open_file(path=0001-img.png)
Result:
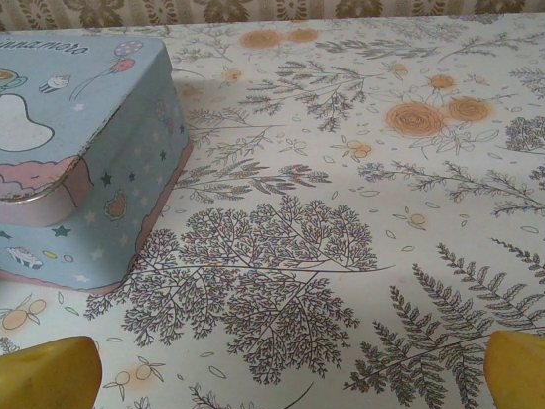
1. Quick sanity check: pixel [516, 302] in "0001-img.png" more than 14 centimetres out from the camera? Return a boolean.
True
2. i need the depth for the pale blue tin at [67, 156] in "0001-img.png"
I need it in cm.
Roughly 16.0 centimetres.
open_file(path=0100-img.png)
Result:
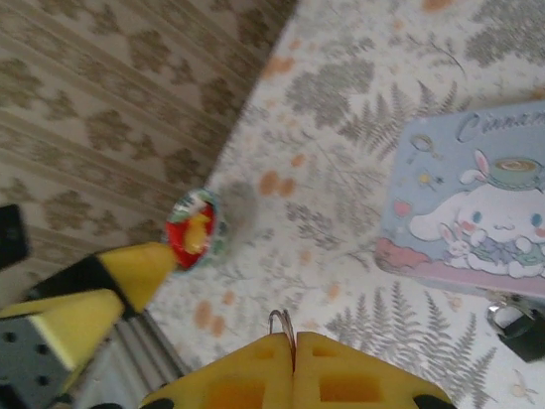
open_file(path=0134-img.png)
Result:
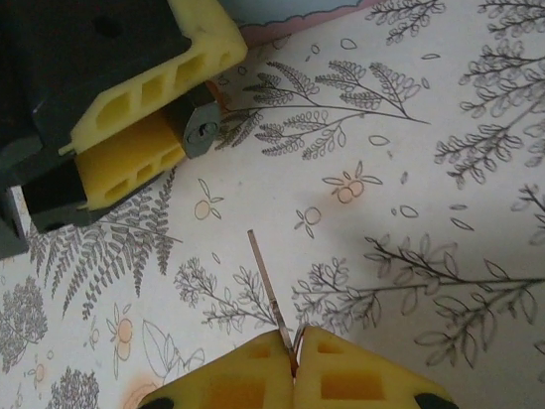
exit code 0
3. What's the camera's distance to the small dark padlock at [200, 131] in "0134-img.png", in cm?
Roughly 12.9 centimetres.
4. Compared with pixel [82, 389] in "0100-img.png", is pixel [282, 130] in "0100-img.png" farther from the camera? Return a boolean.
False
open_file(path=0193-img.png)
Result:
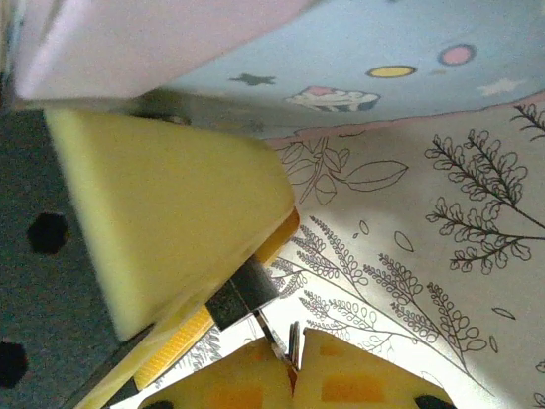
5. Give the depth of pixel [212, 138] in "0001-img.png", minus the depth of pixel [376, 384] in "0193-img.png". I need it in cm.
21.2 centimetres.
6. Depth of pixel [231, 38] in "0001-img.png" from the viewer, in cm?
Roughly 38.3 centimetres.
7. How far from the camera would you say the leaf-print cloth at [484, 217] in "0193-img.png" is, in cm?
Roughly 9.0 centimetres.
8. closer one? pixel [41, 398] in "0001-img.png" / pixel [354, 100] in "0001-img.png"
Pixel [41, 398] in "0001-img.png".
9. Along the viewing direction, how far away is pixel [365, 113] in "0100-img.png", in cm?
Roughly 45.8 centimetres.
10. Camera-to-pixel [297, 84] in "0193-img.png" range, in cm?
Roughly 6.2 centimetres.
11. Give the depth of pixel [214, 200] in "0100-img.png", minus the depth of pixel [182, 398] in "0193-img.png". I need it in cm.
46.9 centimetres.
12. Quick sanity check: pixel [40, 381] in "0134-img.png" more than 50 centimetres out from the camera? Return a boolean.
False
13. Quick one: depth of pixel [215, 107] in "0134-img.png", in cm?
Roughly 12.0 centimetres.
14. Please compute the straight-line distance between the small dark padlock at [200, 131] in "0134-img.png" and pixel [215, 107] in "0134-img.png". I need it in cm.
Roughly 1.3 centimetres.
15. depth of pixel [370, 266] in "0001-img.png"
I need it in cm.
Roughly 19.8 centimetres.
